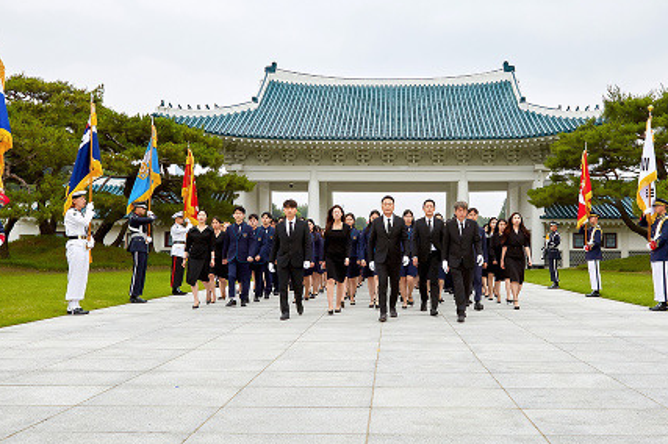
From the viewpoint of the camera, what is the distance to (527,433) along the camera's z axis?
11.3 feet

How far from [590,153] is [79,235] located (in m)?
21.1

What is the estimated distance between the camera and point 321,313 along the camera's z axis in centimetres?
1056

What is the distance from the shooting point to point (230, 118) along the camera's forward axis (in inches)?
1173

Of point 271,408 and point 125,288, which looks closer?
point 271,408

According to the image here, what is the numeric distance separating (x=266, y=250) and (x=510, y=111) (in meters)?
20.9

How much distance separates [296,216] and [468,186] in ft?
71.4

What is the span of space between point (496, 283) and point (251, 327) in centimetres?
591

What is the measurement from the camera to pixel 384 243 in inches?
379

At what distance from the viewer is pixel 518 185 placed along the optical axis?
31043 mm

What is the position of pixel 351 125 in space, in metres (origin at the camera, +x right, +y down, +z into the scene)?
(0.83, -4.56, 30.10)

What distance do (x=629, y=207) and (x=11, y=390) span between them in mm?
29536

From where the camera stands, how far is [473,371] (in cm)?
525

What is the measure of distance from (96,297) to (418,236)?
24.6 ft

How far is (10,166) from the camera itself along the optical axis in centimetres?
2637

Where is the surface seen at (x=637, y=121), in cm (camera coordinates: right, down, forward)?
(1250, -416, 2529)

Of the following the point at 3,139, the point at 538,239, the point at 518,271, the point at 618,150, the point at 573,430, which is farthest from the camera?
the point at 538,239

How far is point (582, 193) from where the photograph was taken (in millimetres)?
15949

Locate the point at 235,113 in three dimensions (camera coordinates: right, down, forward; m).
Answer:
(-4.58, -5.10, 30.22)

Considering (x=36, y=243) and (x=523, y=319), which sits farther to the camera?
(x=36, y=243)

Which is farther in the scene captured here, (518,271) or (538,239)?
(538,239)

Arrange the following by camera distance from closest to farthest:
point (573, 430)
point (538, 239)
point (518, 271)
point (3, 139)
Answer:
point (573, 430) → point (3, 139) → point (518, 271) → point (538, 239)

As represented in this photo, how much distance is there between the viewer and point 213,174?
25.7m
